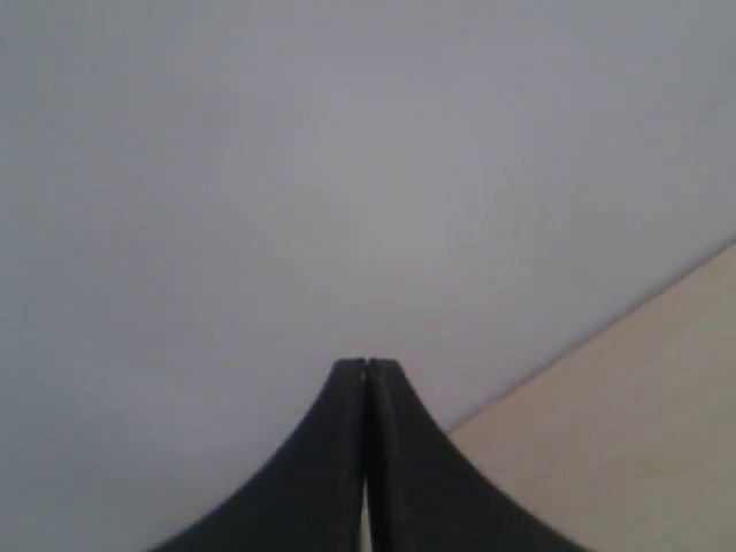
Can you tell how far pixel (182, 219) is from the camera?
41.1 cm
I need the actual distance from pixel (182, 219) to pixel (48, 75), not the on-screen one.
12.2 cm
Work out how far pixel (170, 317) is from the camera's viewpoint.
47.3 cm
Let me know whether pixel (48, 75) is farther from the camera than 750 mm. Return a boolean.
false
